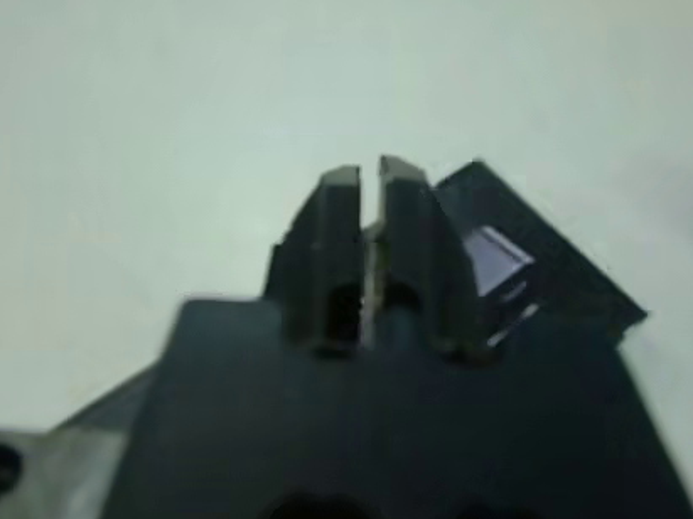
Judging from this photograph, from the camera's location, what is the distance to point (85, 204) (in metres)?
0.169

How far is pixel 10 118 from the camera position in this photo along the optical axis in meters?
0.187

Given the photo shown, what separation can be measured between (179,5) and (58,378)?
0.174 m

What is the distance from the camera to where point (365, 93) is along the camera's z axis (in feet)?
0.652

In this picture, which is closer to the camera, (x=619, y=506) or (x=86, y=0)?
(x=619, y=506)

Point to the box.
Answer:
(545, 275)

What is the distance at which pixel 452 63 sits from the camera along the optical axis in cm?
21.1

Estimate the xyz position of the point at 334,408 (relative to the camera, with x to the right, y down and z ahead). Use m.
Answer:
(-0.001, 0.015, 0.050)

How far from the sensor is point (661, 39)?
0.726ft

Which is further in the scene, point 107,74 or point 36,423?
point 107,74

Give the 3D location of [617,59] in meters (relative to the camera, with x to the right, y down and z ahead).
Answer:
(0.123, -0.090, 0.213)

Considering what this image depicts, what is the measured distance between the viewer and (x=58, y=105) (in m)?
0.192

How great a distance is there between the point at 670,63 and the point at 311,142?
0.168m

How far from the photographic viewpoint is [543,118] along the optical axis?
0.193 m

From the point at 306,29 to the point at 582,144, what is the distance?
0.130 m

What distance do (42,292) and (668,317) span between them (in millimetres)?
189

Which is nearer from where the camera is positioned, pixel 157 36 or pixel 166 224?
pixel 166 224

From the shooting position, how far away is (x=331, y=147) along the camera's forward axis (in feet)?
0.602
